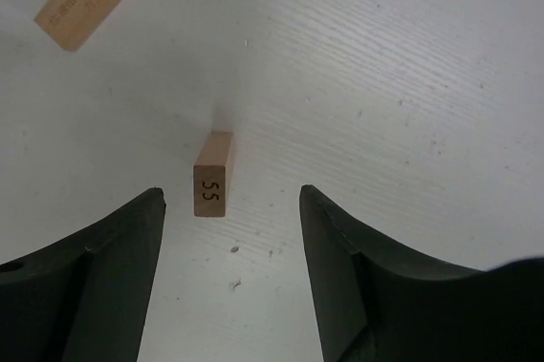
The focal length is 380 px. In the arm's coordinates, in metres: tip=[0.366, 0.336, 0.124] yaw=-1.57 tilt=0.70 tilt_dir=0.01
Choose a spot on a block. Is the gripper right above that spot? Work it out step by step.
Block: pixel (216, 159)
Where the gripper would land: (239, 150)
Error right in the picture ≈ -0.008 m
Error up in the picture ≈ 0.008 m (as if seen from straight overhead; perspective puts the point's pixel below the landing spot)
Picture right, in the arm's axes = (cos(yaw), sin(yaw)) = (cos(-1.57), sin(-1.57)) = (0.001, -1.000)
Picture up, in the arm's axes = (-sin(yaw), cos(yaw)) = (1.000, 0.001)
Move = error right × picture right + error up × picture up = -0.008 × (0.001, -1.000) + 0.008 × (1.000, 0.001) = (0.008, 0.008) m
Target = tip + move = (0.366, 0.336) + (0.008, 0.008) = (0.374, 0.344) m
Length of the move = √(0.008² + 0.008²) = 0.011 m
Lined up (within 0.02 m)? 0.011 < 0.02, so yes
